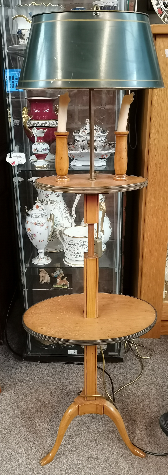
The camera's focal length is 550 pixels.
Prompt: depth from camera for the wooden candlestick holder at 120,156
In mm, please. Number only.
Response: 1720

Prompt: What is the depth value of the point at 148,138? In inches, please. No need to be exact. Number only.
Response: 93

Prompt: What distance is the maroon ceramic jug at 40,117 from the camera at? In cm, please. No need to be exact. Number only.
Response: 221

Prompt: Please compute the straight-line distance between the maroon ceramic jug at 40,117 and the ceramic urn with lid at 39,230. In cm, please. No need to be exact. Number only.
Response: 46

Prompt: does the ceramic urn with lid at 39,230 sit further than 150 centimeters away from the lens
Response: Yes.

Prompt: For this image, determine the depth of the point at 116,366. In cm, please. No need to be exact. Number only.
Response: 247

